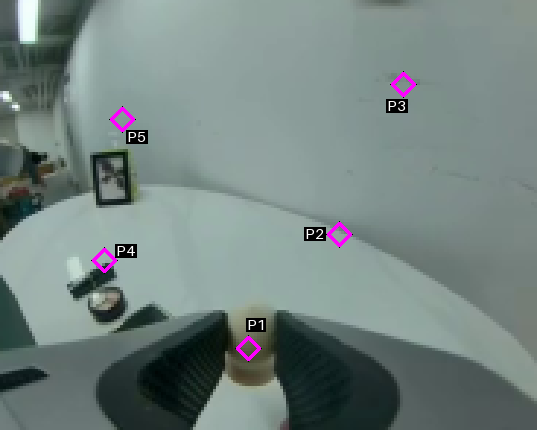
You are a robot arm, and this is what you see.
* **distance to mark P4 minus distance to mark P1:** 8.3 inches
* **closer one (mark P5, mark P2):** mark P2
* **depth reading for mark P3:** 12.6 inches
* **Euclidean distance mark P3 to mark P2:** 12.8 inches
